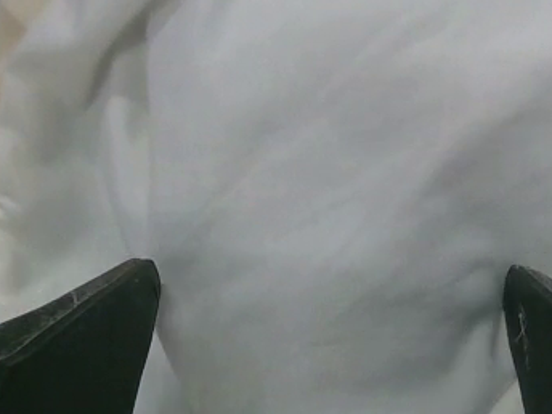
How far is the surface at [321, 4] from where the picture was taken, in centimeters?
The surface at [321, 4] sits about 15.0 centimeters away.
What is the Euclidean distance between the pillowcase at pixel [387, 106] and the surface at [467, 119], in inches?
I'd say 0.7 inches.
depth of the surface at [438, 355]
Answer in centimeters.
It's 14.5 centimeters away.
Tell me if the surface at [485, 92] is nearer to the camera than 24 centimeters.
yes
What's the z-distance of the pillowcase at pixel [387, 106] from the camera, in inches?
5.6 inches or so.
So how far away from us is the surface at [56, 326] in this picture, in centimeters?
It's 10.6 centimeters away.
